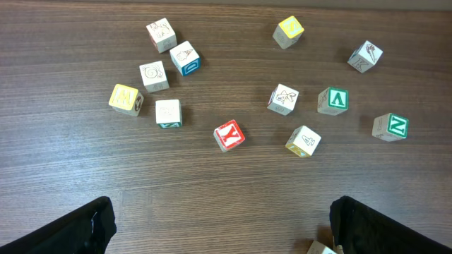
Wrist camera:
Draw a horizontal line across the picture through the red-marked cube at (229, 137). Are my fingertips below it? Yes.
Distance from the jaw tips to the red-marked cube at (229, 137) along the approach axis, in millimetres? 184 mm or so.
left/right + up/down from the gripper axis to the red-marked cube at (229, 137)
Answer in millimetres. It's 4 mm right and 67 mm down in the gripper's frame.
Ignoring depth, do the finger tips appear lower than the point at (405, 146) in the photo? Yes.
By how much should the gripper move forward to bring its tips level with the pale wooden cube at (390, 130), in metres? The pale wooden cube at (390, 130): 0.211 m.
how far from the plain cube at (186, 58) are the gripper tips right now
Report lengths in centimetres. I estimate 25.5 cm.
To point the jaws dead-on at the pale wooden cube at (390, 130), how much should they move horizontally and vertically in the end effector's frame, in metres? Move 0.227 m right and 0.069 m down.
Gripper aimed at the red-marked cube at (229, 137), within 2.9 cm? No.
